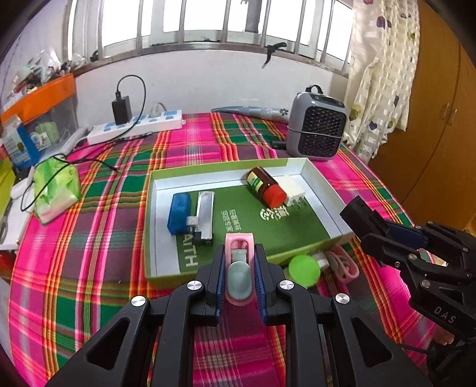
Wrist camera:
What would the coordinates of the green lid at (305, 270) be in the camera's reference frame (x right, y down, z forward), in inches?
(2.5, 2.5, 6.0)
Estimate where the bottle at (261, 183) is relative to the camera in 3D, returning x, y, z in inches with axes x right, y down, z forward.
(1.2, -0.9, 9.1)
